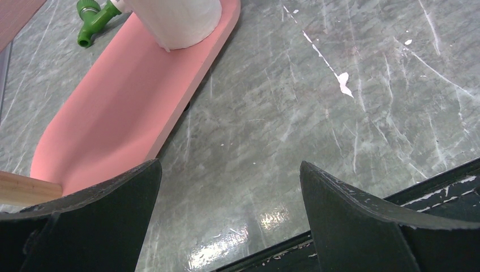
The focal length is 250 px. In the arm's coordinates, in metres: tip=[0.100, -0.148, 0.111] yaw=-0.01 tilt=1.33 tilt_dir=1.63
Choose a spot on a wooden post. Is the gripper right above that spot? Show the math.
Wooden post: at (25, 192)
Spot straight below the gripper: (258, 199)
Gap right in the picture ≈ -0.234 m
Gap up in the picture ≈ 0.003 m
Picture right, in the arm's axes = (cos(yaw), sin(yaw)) = (cos(-0.01), sin(-0.01)) = (1.000, -0.010)
Picture up, in the arm's axes = (-sin(yaw), cos(yaw)) = (0.010, 1.000)
Move = gap right × picture right + gap up × picture up = -0.234 × (1.000, -0.010) + 0.003 × (0.010, 1.000) = (-0.234, 0.005) m
Target = tip + move = (0.100, -0.148) + (-0.234, 0.005) = (-0.134, -0.143) m
Length of the move = √((-0.234)² + 0.005²) = 0.234 m
Lined up (within 0.02 m)? 0.234 ≥ 0.02, so no
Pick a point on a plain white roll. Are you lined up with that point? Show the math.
Plain white roll: at (180, 21)
Spot straight below the gripper: (258, 199)
Gap right in the picture ≈ -0.077 m
Gap up in the picture ≈ 0.194 m
Picture right, in the arm's axes = (cos(yaw), sin(yaw)) = (cos(-0.01), sin(-0.01)) = (1.000, -0.010)
Picture up, in the arm's axes = (-sin(yaw), cos(yaw)) = (0.010, 1.000)
Move = gap right × picture right + gap up × picture up = -0.077 × (1.000, -0.010) + 0.194 × (0.010, 1.000) = (-0.075, 0.195) m
Target = tip + move = (0.100, -0.148) + (-0.075, 0.195) = (0.025, 0.047) m
Length of the move = √((-0.075)² + 0.195²) = 0.209 m
Lined up (within 0.02 m)? 0.209 ≥ 0.02, so no
